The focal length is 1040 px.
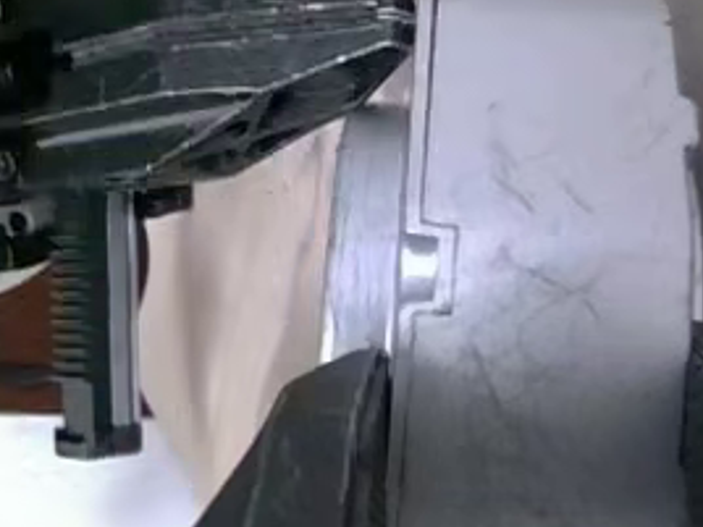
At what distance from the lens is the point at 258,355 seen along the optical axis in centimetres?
36.7

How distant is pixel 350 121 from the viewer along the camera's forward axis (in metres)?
0.11

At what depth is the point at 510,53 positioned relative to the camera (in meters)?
0.10

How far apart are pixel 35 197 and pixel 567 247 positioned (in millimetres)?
96

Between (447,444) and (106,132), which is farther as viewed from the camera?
(106,132)

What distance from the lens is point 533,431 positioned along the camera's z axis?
88mm

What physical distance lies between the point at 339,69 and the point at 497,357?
0.06 meters

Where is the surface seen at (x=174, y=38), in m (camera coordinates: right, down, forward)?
(-0.024, -0.030, 0.142)

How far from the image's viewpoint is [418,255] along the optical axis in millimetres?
89

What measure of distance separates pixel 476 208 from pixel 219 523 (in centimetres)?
3.5

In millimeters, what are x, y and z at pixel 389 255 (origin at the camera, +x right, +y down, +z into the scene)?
(4, -1, 97)

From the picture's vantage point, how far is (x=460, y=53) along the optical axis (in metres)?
0.10

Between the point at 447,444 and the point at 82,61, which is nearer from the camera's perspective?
the point at 447,444

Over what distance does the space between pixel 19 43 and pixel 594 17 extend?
0.309 ft

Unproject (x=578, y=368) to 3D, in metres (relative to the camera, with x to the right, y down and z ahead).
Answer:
(0.019, 0.009, 0.087)

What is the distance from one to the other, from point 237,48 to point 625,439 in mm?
75

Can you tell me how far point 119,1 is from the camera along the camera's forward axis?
150 millimetres

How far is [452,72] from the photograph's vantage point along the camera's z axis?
9.7 cm

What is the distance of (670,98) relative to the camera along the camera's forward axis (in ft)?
0.31

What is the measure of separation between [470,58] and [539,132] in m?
0.01

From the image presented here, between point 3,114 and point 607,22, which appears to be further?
point 3,114
